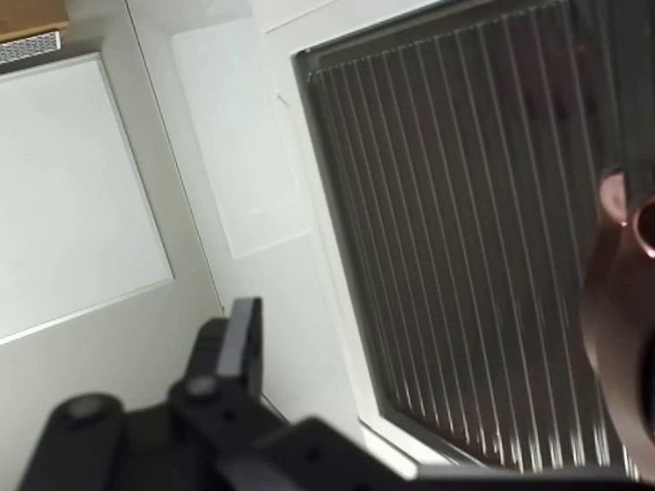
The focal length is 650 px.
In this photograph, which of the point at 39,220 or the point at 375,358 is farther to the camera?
the point at 39,220

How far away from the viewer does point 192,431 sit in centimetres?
10.6

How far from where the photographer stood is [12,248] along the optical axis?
2131 mm

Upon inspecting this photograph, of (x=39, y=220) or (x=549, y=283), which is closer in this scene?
(x=549, y=283)

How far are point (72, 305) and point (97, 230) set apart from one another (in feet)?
0.908

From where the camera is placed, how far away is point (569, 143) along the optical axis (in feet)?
0.632

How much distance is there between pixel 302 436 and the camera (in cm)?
9.5

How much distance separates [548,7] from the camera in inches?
7.17

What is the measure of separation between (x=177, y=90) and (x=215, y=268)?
25.10 inches

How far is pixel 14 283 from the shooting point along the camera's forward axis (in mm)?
2151

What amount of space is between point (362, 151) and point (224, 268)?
6.095ft

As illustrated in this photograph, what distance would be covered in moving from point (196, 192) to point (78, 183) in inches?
16.74

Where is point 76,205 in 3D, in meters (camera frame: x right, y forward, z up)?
(-0.861, 2.193, 0.137)

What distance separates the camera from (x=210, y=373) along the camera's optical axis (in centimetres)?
12.1

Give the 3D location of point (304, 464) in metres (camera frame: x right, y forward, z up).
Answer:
(-0.003, 0.089, -0.030)

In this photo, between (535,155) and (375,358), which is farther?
(375,358)

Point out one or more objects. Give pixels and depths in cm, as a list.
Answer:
- strap handle (617, 342): 16.4 cm

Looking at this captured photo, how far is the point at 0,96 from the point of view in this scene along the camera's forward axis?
80.21 inches
